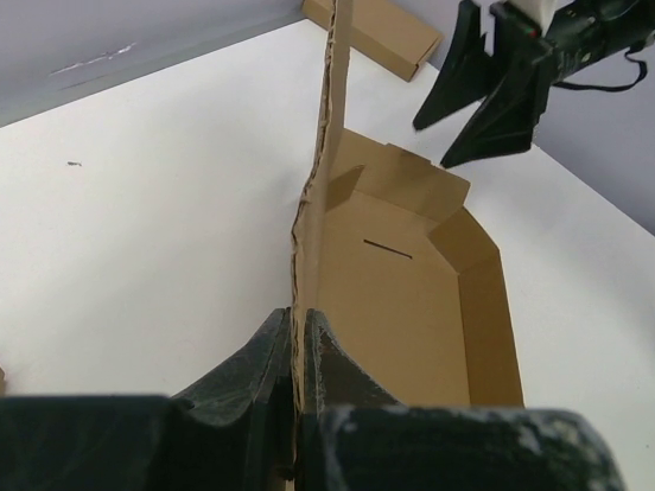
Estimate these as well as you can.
Question: Is point <623, 333> nearer the camera than point <481, 1> is?
Answer: Yes

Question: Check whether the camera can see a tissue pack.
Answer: No

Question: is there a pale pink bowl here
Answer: No

